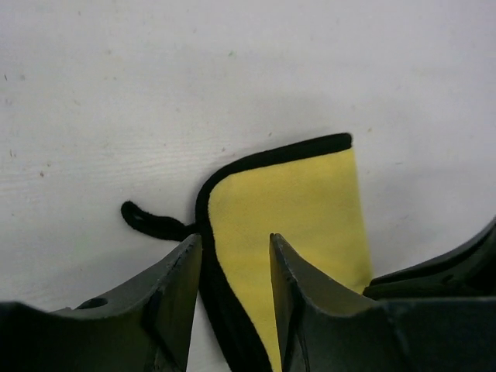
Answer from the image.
(1) On which side, left or right, of the fingers is the yellow cloth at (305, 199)? Use a full sentence.
Solution: To line up with the yellow cloth, the gripper must shift right.
(2) how far away is the yellow cloth from the camera in this shot
Measure in millimeters. Use a full sentence.
Solution: In camera coordinates, the yellow cloth has a depth of 242 millimeters.
(3) I want to know the distance between the gripper fingertips and the black edging at (242, 346). Measure in millimeters. Use a full sentence.
Solution: The gap between the jaw tips and the black edging at (242, 346) is about 111 millimeters.
